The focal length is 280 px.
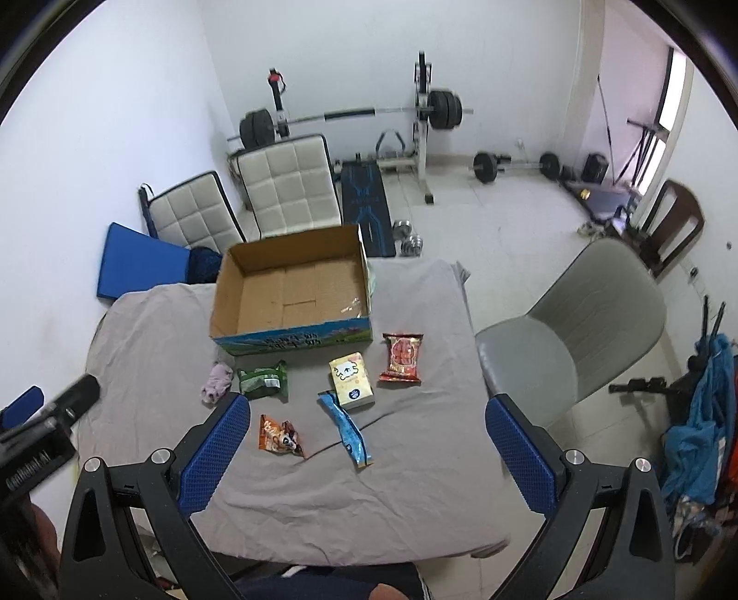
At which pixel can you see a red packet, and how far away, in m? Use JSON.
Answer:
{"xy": [402, 358], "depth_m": 0.565}

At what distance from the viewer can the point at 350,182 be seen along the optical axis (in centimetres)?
181.7

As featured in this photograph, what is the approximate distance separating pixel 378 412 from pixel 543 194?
2.457 meters

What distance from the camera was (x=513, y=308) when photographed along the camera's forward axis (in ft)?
4.656

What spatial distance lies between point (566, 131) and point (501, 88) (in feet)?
2.770

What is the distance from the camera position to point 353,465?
1.527ft

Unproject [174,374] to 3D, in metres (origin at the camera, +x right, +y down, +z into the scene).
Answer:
(-0.476, 0.149, 0.577)

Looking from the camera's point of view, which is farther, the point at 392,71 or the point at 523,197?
the point at 523,197

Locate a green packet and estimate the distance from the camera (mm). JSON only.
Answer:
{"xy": [264, 380], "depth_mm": 540}

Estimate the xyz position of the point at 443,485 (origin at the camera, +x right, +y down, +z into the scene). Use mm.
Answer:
(138, 309, 434)

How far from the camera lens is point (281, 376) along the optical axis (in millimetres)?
560

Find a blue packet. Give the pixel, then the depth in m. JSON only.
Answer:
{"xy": [347, 429], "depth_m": 0.493}

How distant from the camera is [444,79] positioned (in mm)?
1539

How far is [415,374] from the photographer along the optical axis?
546 millimetres

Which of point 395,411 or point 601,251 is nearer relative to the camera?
point 395,411

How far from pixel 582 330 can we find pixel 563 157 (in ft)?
7.928

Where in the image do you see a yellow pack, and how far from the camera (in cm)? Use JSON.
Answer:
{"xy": [352, 380], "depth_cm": 52.4}

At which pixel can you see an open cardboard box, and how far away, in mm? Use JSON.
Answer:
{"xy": [295, 291], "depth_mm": 676}

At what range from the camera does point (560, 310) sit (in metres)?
0.811

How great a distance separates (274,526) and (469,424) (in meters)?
0.420

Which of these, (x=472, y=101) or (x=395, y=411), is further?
(x=472, y=101)

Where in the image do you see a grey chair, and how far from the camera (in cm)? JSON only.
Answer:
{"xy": [581, 314], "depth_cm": 73.1}

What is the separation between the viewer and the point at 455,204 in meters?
1.915
